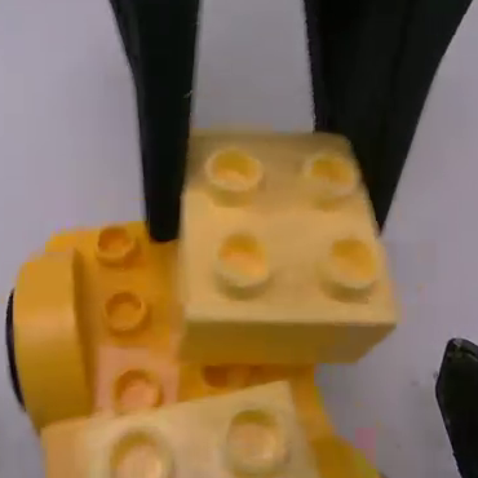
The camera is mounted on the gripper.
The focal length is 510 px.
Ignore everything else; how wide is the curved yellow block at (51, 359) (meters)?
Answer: 0.01
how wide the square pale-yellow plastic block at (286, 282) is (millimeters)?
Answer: 31
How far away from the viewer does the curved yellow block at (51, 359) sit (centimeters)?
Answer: 8
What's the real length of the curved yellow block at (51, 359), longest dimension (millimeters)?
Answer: 28
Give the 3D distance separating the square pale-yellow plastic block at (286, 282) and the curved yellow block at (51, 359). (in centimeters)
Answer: 4
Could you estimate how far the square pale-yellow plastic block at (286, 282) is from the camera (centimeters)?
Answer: 7
